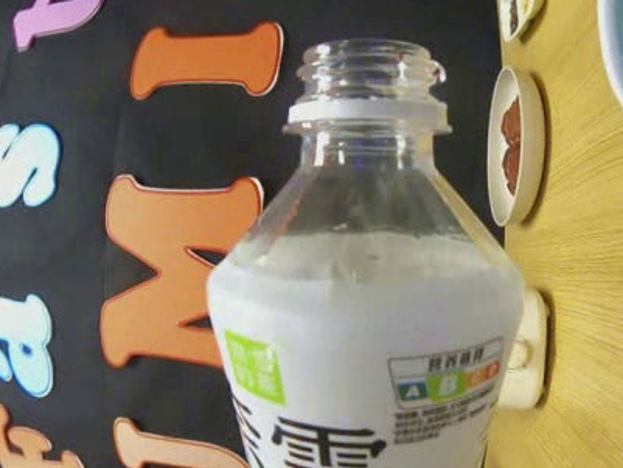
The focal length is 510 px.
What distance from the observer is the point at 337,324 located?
7.3 centimetres

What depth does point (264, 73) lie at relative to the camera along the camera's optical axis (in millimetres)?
862

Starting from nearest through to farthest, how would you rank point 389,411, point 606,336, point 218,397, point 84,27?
point 389,411 → point 606,336 → point 218,397 → point 84,27

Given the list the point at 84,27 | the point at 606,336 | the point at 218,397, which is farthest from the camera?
the point at 84,27

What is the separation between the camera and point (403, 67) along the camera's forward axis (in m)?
0.087

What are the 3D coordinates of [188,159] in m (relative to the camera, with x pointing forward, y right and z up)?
(0.873, -0.217, 0.152)

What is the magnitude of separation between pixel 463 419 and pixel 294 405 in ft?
0.099

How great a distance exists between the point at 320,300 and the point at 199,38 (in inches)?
38.31

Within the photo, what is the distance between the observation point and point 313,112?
88 millimetres

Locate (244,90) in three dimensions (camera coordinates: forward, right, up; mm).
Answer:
(866, -121, 290)

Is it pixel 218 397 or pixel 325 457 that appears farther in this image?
pixel 218 397

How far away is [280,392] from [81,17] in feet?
4.068

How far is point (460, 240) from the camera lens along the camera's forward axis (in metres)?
0.083

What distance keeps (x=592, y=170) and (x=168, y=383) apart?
769 millimetres

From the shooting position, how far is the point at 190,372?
0.833 meters

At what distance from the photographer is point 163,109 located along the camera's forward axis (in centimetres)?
90.2

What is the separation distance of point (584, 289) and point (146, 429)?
2.651ft

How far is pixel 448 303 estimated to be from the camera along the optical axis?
0.243 ft

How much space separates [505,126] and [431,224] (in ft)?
1.989

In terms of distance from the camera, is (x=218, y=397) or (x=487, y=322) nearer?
(x=487, y=322)

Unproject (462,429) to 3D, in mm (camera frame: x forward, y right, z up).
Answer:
(82, 26, -40)

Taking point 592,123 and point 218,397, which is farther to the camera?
point 218,397

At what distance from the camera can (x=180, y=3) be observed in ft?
3.070
